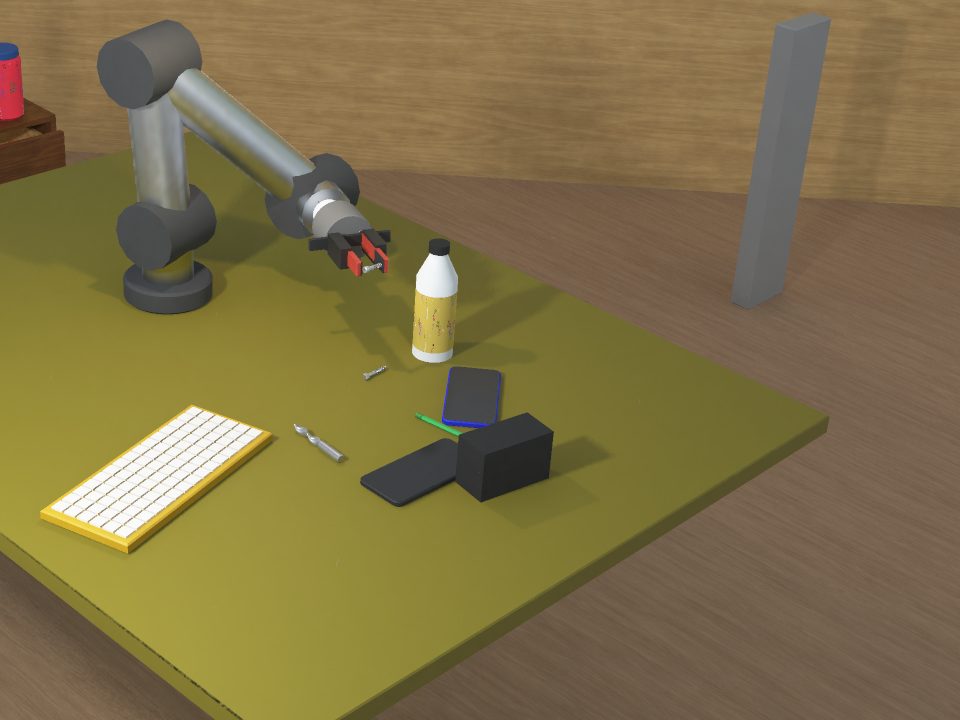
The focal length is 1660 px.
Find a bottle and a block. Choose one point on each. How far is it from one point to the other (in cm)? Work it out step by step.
Bottle: at (435, 305), depth ≈ 234.6 cm
Block: at (503, 456), depth ≈ 207.4 cm
Gap in the image plane ≈ 21.8 cm
Depth gap = 234.6 - 207.4 = 27.2 cm
Straight-line distance = sqrt(gap in the image plane^2 + depth gap^2) = sqrt(21.8^2 + 27.2^2) = 34.9 cm
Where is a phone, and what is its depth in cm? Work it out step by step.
Position in the image: (471, 397)
Edge pixels: (445, 395), (498, 400)
Size in the image = sqrt((498 - 445)^2 + (400 - 395)^2) = 53 px
Physical size ≈ 7.3 cm
Distance from the camera = focal length * physical size / size in the image = 1660 * 7.3 / 53 = 228.6 cm
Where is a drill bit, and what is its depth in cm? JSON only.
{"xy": [320, 444], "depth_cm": 215.9}
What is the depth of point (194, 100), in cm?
235.5
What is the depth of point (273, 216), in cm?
250.8
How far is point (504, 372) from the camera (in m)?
2.381
